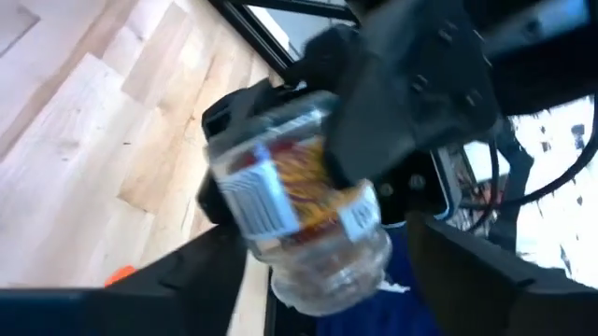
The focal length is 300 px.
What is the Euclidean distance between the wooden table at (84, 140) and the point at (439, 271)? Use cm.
about 33.2 centimeters

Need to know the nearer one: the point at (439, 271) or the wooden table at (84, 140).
the point at (439, 271)

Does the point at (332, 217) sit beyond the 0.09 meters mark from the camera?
nope

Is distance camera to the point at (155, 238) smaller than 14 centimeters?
nope

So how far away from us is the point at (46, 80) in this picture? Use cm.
about 28.3 centimeters

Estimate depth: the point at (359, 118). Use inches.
about 2.8 inches

